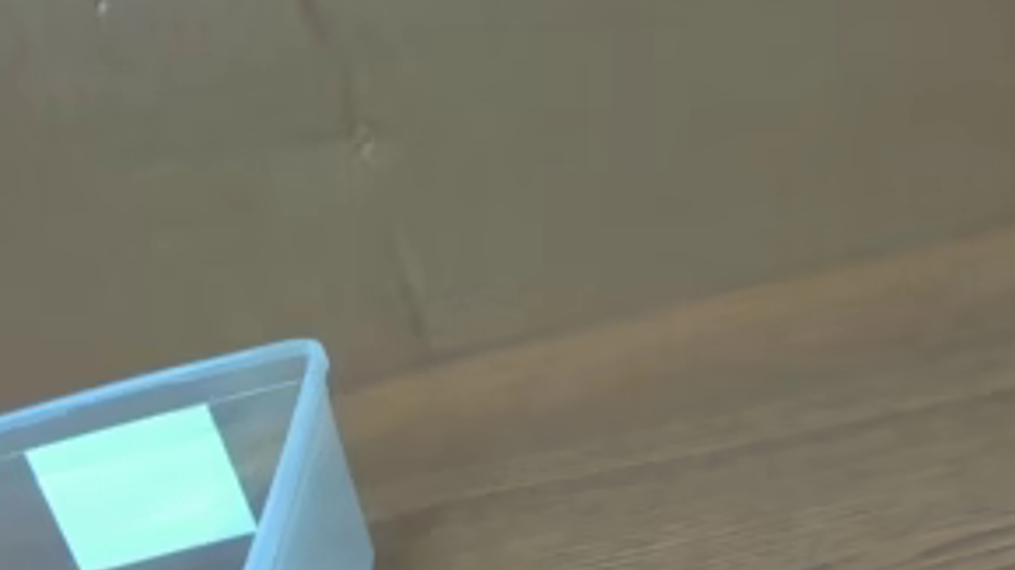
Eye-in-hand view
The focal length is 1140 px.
Operator: Is the white label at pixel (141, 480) under 3 cm wide? Return a boolean.
Robot: False
Operator: Which way does the white label need to move, left or right, to be horizontally centred in the photo?
Robot: Right
